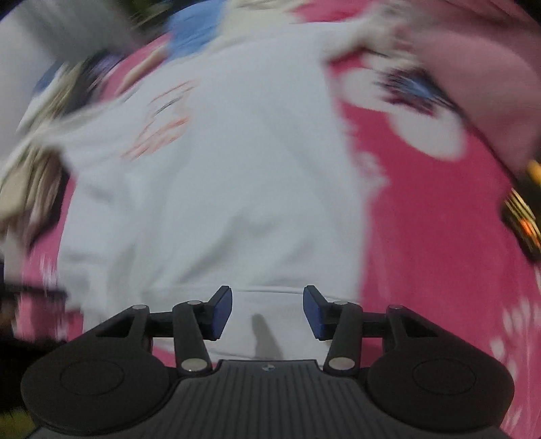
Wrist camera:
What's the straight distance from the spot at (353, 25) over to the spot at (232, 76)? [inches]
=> 8.3 in
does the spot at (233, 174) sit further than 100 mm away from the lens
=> yes
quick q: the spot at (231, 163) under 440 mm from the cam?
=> yes
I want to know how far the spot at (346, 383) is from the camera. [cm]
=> 4.9 cm
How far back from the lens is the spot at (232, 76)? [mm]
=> 340 mm
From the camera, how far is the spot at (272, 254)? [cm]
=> 20.5 cm
